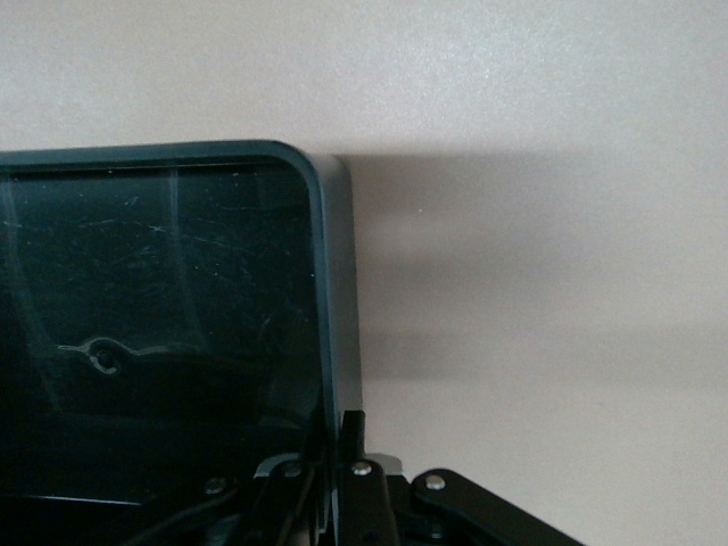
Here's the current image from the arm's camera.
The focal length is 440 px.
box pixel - 330,284
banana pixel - not found
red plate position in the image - not in this picture
